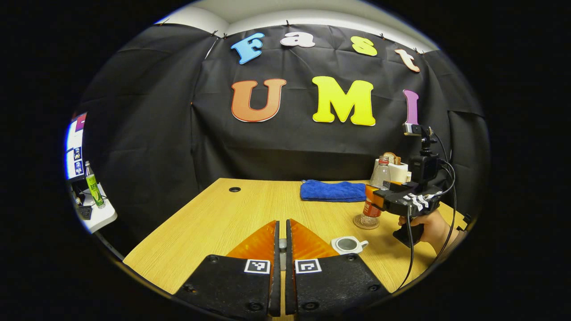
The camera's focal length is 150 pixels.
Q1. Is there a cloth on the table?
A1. Yes, there is.

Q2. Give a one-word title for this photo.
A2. Robotics

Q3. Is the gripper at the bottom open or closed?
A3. Nearly closed, with a narrow gap

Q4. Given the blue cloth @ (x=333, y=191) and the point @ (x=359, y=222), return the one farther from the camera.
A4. The blue cloth

